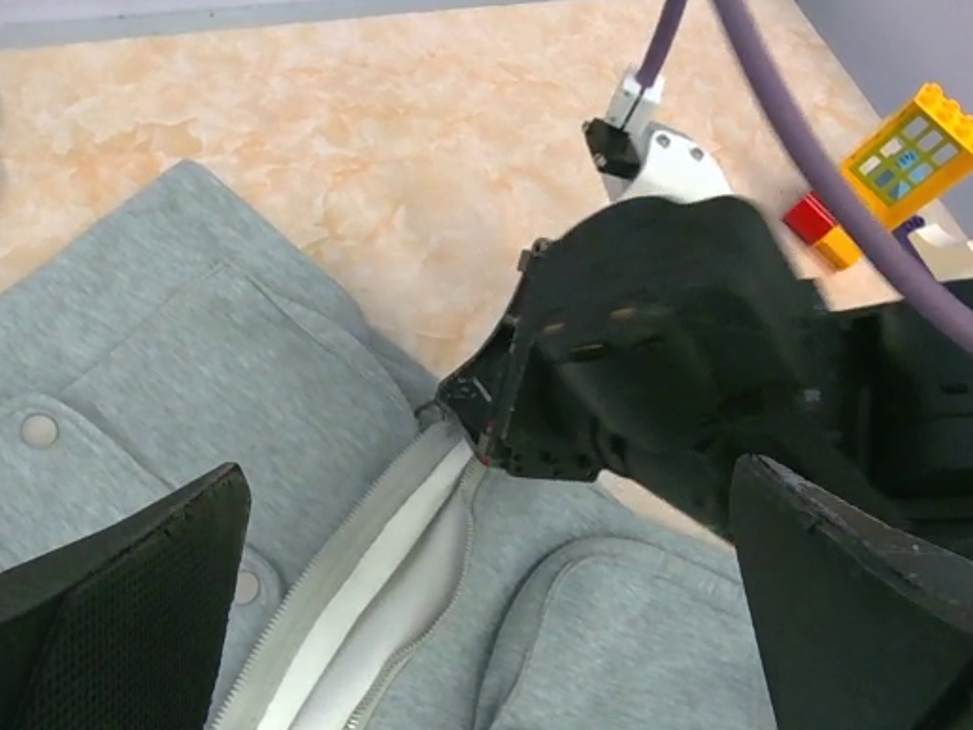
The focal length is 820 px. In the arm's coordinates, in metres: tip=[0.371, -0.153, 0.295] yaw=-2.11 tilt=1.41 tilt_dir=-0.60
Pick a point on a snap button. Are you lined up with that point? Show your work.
Snap button: pixel (38, 429)
Where the gripper would land, going straight down: (291, 696)
Gap right in the image ≈ -0.128 m
Gap up in the image ≈ 0.102 m
Image right, in the arm's axes = (cos(yaw), sin(yaw)) = (cos(-2.11), sin(-2.11)) = (-0.513, -0.858)
Image up, in the arm's axes = (-sin(yaw), cos(yaw)) = (0.858, -0.513)
Move = gap right · image right + gap up · image up = -0.128 · (-0.513, -0.858) + 0.102 · (0.858, -0.513) = (0.153, 0.057) m
Target = tip + move = (0.371, -0.153) + (0.153, 0.057) = (0.524, -0.096) m
Distance to move = √(0.153² + 0.057²) = 0.163 m
Lined up (within 0.02 m)? 0.163 ≥ 0.02, so no
